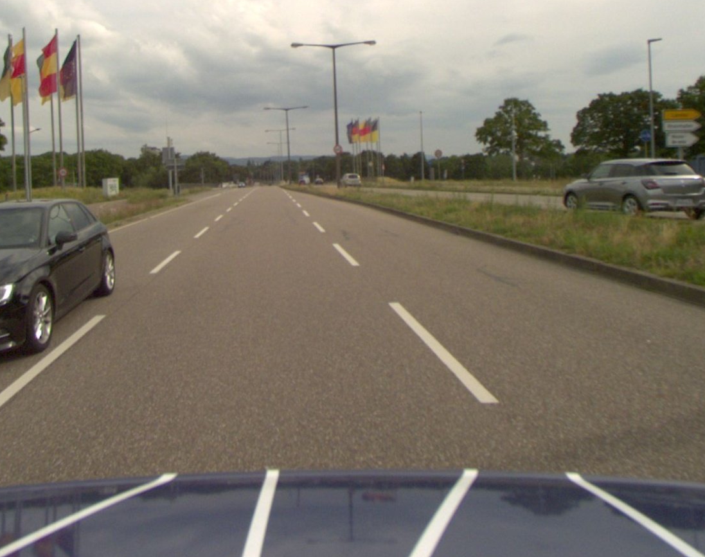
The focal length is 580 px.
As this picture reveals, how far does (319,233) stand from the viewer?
17.3m

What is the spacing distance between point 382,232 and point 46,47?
61.4 meters

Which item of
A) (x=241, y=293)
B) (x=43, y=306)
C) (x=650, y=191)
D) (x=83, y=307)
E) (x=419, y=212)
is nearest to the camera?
(x=43, y=306)

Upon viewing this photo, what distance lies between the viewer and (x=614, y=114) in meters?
66.9

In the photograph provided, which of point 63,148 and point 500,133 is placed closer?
point 63,148

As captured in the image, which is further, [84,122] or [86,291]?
[84,122]

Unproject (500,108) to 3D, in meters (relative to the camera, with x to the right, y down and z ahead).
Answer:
(17.85, -21.20, 73.16)

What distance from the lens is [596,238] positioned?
12.1 metres

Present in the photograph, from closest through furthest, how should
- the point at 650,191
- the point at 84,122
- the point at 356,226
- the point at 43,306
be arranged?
1. the point at 43,306
2. the point at 650,191
3. the point at 356,226
4. the point at 84,122

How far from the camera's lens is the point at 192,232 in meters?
17.6

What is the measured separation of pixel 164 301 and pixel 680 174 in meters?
11.2

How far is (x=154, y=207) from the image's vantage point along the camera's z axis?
29.5 meters

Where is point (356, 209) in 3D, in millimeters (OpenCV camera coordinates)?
(11, -3097, 26276)

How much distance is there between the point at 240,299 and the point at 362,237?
330 inches

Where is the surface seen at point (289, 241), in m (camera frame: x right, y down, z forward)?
(-1.77, -0.99, 15.49)

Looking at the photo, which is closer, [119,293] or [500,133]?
[119,293]

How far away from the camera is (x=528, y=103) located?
72074 millimetres

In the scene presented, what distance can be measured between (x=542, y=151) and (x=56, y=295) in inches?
2909

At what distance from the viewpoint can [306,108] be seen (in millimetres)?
71102

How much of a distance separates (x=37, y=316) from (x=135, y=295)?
334 cm

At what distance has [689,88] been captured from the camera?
237ft

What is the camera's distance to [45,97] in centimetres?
6730

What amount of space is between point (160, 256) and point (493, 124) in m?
66.4
